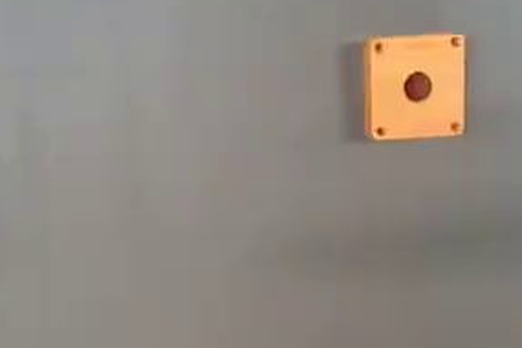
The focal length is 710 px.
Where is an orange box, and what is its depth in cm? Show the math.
Position in the image: (414, 74)
Edge pixels: (414, 37), (414, 138)
Size in the image = 138 - 37 = 101 px
True size ~ 7.6 cm
Distance from the camera = focal length * true size / size in the image = 710 * 7.6 / 101 = 53.4 cm
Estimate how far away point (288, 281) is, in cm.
61.6
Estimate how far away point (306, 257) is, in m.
0.610
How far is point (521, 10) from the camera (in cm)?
55.7
